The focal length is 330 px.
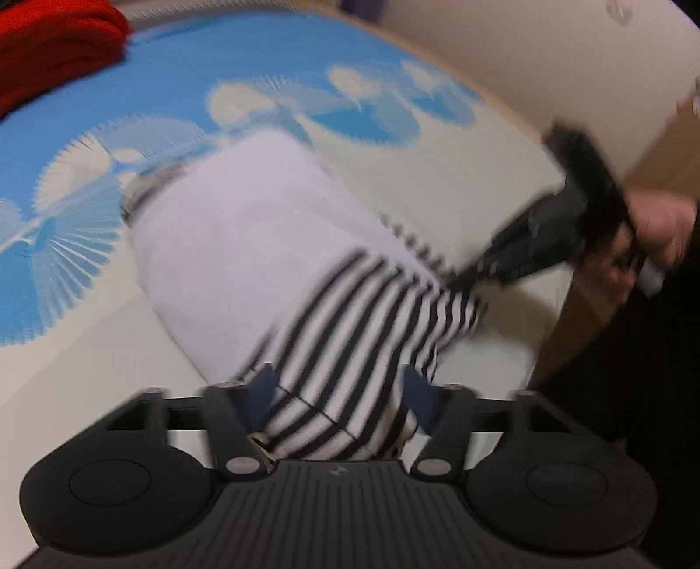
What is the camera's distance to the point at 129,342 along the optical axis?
0.789ft

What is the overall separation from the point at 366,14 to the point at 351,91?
3.065 ft

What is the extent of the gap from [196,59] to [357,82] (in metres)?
0.377

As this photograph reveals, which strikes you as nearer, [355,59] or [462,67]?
[355,59]

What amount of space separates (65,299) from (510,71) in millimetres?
1468

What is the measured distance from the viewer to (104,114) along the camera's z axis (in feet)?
1.277

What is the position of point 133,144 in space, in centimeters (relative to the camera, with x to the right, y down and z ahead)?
(-30.0, -21.5, 36.6)

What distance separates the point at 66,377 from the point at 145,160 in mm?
296

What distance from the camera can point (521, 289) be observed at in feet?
1.355

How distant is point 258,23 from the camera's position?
77.5 centimetres

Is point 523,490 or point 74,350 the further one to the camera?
point 74,350

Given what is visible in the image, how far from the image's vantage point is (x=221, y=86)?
0.492 meters

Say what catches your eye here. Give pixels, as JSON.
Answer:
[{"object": "small white garment", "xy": [228, 244]}, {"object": "red folded cloth", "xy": [52, 47]}, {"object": "brown floor", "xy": [582, 319]}]

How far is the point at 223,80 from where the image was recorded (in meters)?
0.508

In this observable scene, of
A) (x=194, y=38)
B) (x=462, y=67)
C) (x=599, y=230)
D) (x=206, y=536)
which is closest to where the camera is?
(x=206, y=536)

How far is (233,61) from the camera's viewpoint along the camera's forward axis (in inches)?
22.29

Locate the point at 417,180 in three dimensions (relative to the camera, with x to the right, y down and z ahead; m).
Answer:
(0.115, -0.171, 0.470)

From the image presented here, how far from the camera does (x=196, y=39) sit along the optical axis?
2.030 ft
